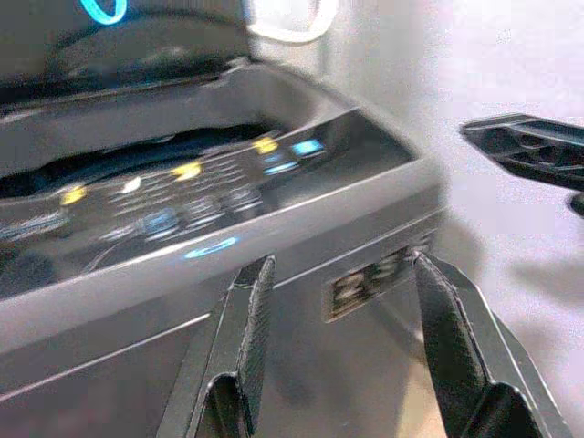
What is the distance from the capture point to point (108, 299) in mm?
241

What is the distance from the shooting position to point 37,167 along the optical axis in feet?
1.690

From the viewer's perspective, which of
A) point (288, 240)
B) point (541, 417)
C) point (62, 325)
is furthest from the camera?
point (288, 240)

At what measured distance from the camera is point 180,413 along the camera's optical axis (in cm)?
6.4

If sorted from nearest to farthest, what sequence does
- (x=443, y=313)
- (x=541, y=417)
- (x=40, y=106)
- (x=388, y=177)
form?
(x=541, y=417) → (x=443, y=313) → (x=388, y=177) → (x=40, y=106)

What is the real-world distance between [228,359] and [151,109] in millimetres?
570

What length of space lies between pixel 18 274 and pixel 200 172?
0.145m

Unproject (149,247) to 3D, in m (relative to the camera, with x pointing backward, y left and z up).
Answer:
(-0.258, 0.103, -0.019)

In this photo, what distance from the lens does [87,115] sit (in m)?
0.525

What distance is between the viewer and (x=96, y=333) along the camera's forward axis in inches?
9.58

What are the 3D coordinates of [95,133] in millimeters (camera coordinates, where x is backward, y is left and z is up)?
(-543, 295, 125)

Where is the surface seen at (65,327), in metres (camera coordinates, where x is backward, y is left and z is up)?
(-0.233, 0.145, -0.066)

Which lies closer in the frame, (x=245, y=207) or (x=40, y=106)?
(x=245, y=207)

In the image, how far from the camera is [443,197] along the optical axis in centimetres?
37.5

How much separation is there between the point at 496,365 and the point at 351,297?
0.291 m

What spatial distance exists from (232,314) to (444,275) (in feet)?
0.169

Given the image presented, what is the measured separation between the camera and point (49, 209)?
0.906ft

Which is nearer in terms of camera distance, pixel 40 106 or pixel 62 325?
pixel 62 325

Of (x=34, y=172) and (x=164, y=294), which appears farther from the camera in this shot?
(x=34, y=172)

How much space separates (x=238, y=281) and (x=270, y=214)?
19.9 cm

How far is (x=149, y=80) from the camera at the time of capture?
0.571 meters

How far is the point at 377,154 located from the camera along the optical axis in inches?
14.41

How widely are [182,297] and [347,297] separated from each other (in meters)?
0.154
